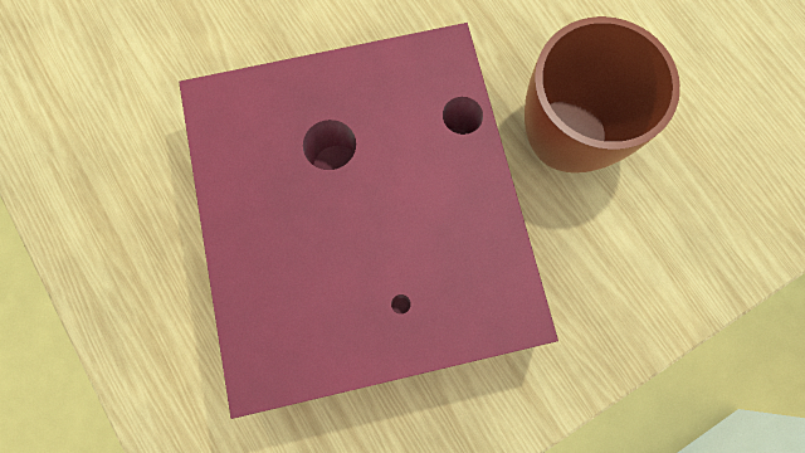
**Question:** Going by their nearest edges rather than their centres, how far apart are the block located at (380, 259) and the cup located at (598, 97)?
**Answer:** 19 millimetres

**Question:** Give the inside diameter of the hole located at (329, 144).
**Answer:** 29 millimetres

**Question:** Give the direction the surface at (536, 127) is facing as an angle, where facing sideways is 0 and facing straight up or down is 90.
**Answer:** 5 deg

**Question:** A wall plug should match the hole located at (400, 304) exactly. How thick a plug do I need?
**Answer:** 10 millimetres

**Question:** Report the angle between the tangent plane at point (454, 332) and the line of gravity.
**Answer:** 90 deg

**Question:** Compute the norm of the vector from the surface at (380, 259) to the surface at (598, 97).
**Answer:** 175 millimetres

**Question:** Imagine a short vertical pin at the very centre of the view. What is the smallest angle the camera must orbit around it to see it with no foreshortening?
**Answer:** 77 deg

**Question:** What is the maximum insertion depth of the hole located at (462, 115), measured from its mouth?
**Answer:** 45 millimetres

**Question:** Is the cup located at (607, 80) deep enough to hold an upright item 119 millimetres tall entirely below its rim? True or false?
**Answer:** false

